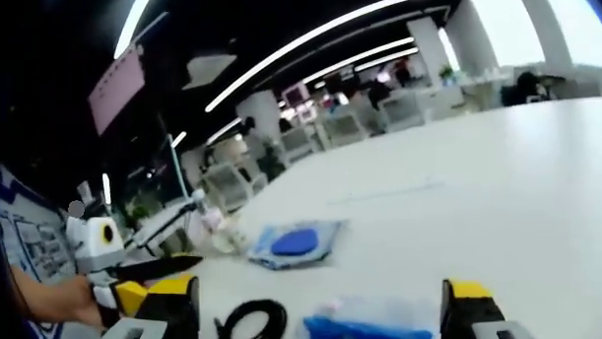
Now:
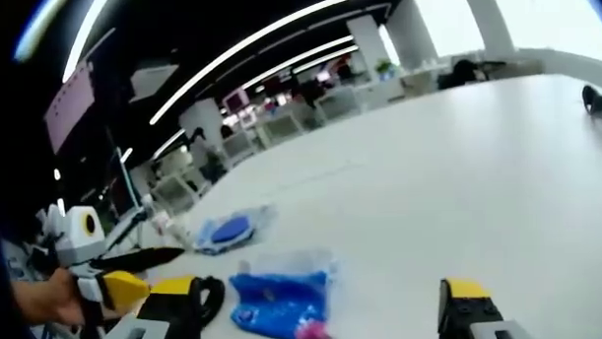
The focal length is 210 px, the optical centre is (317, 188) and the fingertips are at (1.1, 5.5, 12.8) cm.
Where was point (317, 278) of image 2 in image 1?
[418, 336]
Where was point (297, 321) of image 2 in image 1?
out of view
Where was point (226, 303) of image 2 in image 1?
[289, 336]
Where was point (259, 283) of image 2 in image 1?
[342, 330]
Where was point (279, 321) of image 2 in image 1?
out of view
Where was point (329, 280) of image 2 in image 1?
out of view
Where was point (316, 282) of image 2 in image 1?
out of view
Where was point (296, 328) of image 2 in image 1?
out of view
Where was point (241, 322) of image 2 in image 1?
out of view
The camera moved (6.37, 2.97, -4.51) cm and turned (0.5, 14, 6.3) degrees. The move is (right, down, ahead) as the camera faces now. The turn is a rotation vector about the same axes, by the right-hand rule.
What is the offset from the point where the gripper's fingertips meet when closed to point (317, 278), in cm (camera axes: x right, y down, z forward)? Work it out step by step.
Same point in image 1: (418, 336)
Lens distortion: too large to triangulate
Depth by eye ≈ 18.8 cm
Right of the camera ≈ 0.0 cm
Down from the camera ≈ 8.6 cm
From the fingertips = (right, down, depth) - fingertips = (0.0, 8.6, 18.8) - (1.1, 5.5, 12.8) = (-1.1, 3.1, 6.0) cm
Between the fingers? no
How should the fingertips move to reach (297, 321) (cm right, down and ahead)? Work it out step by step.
Same point in image 1: out of view, so can't triangulate
Depth by eye ≈ 17.8 cm
Right of the camera ≈ -2.0 cm
Down from the camera ≈ 13.3 cm
From the fingertips = (right, down, depth) - fingertips = (-2.0, 13.3, 17.8) - (1.1, 5.5, 12.8) = (-3.1, 7.8, 5.0) cm
Between the fingers? no
